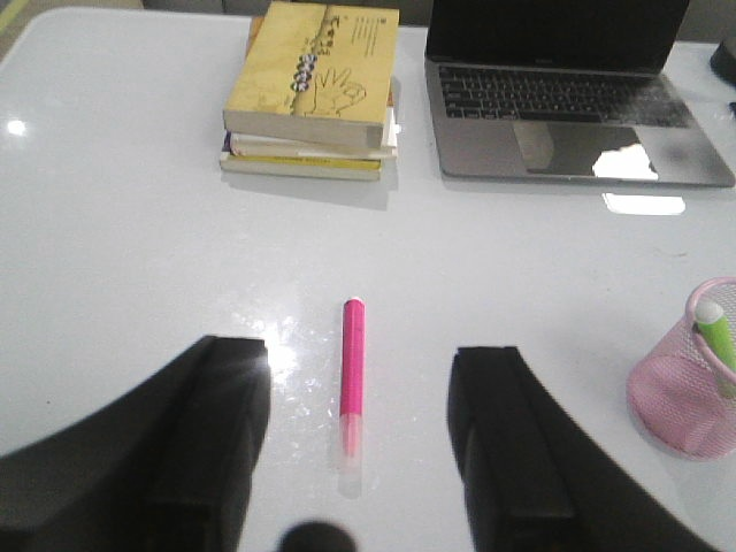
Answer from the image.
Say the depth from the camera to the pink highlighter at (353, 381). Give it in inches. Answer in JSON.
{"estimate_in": 15.5}

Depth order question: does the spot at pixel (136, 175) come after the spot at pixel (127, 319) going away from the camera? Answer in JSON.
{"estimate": true}

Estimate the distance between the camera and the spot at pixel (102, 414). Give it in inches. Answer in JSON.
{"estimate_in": 3.2}

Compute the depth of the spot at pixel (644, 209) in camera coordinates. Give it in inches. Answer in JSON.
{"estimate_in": 21.7}

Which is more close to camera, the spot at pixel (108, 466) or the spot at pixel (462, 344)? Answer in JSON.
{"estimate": "spot at pixel (108, 466)"}

